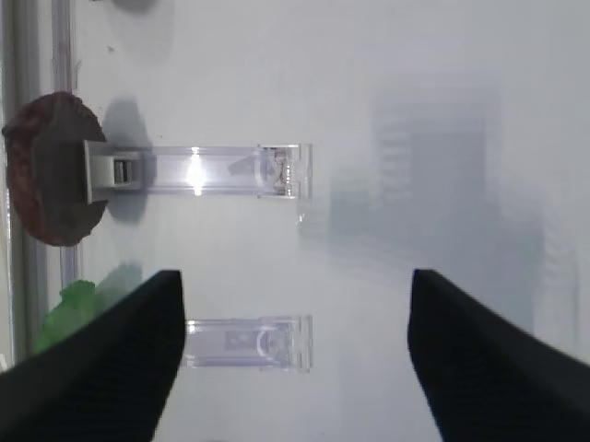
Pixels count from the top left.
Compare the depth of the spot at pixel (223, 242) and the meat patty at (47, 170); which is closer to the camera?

the meat patty at (47, 170)

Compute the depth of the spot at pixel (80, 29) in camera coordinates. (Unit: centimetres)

31.1 cm

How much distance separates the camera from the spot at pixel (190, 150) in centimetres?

31.6 cm

